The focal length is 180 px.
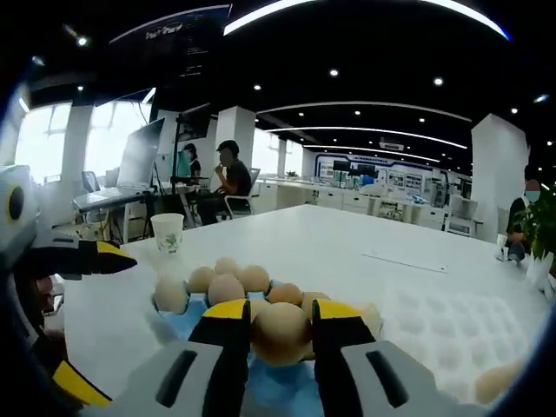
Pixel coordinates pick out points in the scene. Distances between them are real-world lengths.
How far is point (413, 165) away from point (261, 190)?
536.5cm

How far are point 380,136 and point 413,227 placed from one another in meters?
5.931

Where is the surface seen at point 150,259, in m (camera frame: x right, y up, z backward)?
(-0.263, -0.089, -0.293)

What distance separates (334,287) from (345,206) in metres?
2.433

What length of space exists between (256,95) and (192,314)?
4.506m

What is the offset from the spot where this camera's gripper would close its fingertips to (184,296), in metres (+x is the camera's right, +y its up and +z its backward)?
(-0.117, -0.034, -0.039)

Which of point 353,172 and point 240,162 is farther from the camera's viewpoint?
point 353,172

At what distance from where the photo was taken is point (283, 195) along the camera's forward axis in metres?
3.353

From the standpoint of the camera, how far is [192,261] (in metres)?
0.322

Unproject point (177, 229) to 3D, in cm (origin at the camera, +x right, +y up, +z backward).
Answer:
(-19.6, -2.7, -30.6)

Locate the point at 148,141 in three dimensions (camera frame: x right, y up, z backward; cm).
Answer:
(-44.3, 24.7, -45.3)

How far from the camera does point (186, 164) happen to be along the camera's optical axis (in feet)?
4.689

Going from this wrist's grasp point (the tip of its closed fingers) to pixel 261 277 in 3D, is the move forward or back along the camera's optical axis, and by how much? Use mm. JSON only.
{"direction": "forward", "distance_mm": 79}

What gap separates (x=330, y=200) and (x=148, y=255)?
259.2 cm

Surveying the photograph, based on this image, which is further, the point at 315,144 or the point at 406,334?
the point at 315,144

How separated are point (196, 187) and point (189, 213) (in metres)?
0.405

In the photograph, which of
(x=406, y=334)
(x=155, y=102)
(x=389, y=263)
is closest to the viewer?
(x=406, y=334)

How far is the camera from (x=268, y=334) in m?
0.084

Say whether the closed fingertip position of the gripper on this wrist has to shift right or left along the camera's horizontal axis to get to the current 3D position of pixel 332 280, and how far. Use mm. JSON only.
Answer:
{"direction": "right", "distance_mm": 80}

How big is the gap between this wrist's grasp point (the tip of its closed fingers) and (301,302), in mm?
60

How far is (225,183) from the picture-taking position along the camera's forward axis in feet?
6.155

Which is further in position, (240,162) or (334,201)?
(334,201)

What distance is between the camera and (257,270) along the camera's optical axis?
0.212m

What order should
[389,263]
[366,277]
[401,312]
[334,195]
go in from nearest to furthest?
1. [401,312]
2. [366,277]
3. [389,263]
4. [334,195]

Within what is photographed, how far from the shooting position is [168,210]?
174.8cm

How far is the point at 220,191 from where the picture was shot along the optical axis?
212.4 cm

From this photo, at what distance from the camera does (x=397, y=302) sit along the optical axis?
182 millimetres
